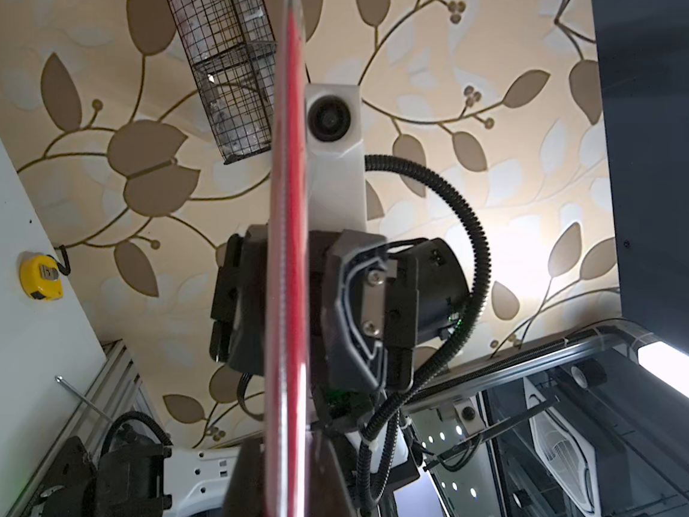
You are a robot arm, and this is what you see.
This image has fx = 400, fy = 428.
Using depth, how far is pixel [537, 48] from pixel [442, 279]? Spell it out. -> Fifty-eight centimetres.
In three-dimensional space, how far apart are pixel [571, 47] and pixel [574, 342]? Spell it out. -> Fifty centimetres.
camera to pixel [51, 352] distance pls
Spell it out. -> Fifty centimetres.
